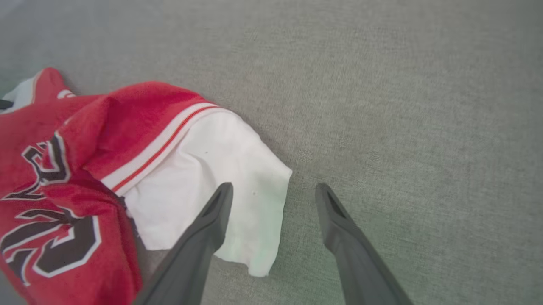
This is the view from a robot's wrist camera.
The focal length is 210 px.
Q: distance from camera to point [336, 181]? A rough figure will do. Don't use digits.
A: fifteen centimetres
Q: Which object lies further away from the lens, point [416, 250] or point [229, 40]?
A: point [229, 40]
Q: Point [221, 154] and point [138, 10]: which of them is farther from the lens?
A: point [138, 10]
